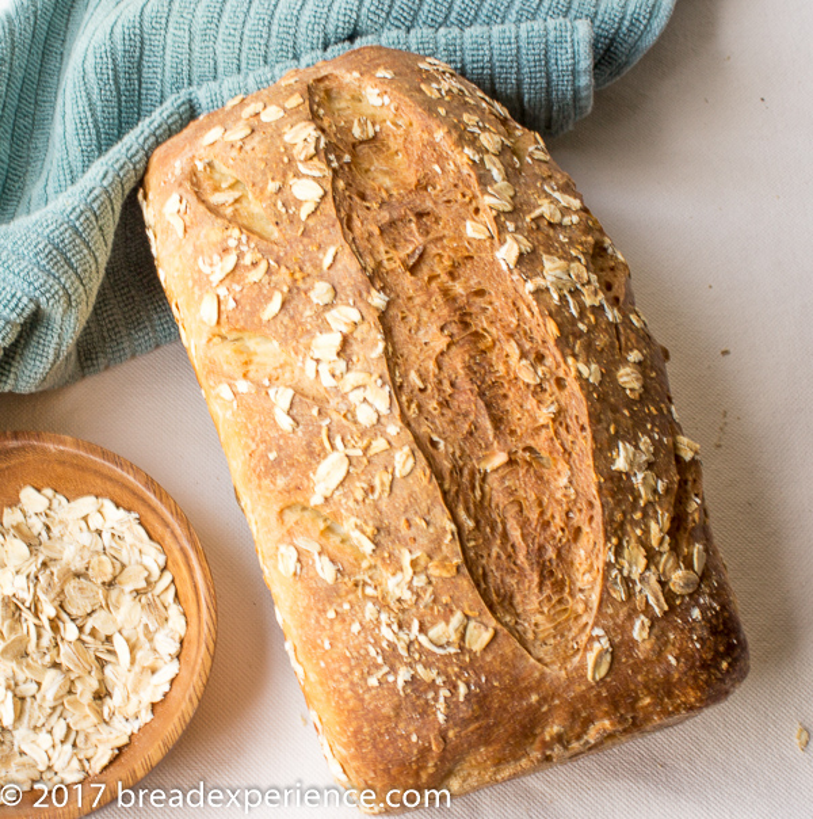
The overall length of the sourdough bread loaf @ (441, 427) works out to 8.3 inches.
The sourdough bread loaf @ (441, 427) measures 4.9 inches across.
